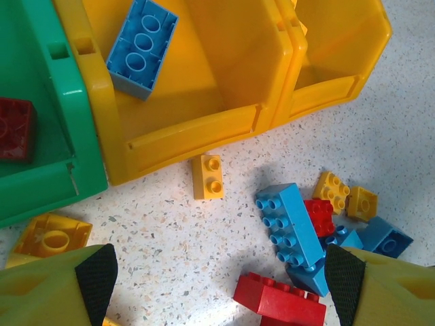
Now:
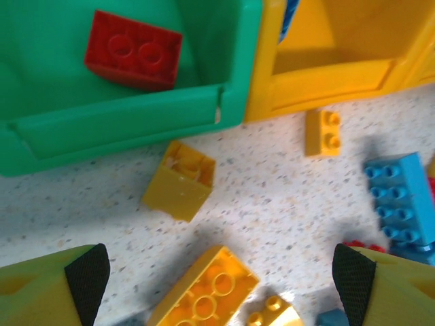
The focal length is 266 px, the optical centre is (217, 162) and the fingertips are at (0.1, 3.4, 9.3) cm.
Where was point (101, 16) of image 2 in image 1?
out of view
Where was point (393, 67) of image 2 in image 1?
[260, 111]
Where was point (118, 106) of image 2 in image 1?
out of view
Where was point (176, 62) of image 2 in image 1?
[24, 135]
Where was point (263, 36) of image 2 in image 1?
[96, 114]
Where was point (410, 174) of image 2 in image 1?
[290, 205]
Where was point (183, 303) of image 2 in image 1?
out of view
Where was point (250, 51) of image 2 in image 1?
[86, 129]
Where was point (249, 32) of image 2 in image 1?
[78, 113]
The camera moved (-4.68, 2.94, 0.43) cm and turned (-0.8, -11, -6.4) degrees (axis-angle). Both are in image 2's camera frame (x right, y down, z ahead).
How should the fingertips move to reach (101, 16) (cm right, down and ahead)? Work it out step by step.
In image 1: out of view, so can't triangulate
Depth by eye: about 14.0 cm
Right of the camera = (x - centre x) * depth / focal length = (101 - 217) * 14.0 / 266 = -6.1 cm
Down from the camera = (y - centre y) * depth / focal length = (16 - 162) * 14.0 / 266 = -7.7 cm
Offset = (right, down, depth) - fingertips = (-6.1, -7.7, 14.0) - (0.1, 3.4, 9.3) = (-6.2, -11.1, 4.7) cm
Between the fingers? no
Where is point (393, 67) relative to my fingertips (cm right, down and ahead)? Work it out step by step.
In image 1: (260, 111)
Lens distortion: small
Without the rotation = (260, 111) rotated by (0.8, 11, 6.4) degrees = (321, 113)
Disparity in x = 321 - 393 = -72 px
Pixels from centre = 321 - 217 = 104 px
Depth = (focal length * move right - pixels from centre * move ahead) / disparity = (266 * (-4.68) - 104 * 0.43) / (-72) = (-1244.88 - 44.72) / (-72) = -1289.6 / (-72) = 17.9 cm
Right of the camera: about 12.1 cm
Down from the camera: about -6.5 cm
Offset = (right, down, depth) - fingertips = (12.1, -6.5, 17.9) - (0.1, 3.4, 9.3) = (12.0, -9.9, 8.6) cm
Between the fingers? no
